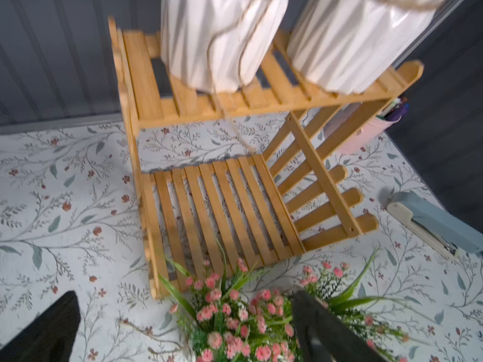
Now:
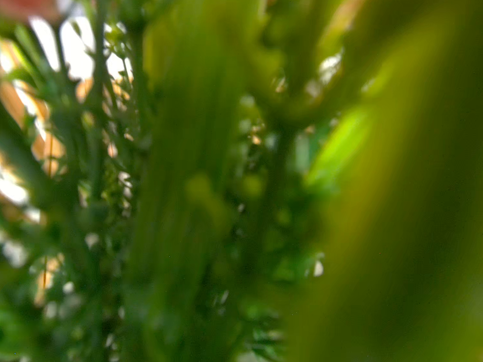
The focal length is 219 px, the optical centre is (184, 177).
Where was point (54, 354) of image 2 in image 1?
moved
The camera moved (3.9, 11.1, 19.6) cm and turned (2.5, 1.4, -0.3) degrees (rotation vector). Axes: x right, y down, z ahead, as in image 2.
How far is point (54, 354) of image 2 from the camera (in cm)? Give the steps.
Match in image 1: it moved, so can't triangulate
Depth by eye ≈ 6.3 cm
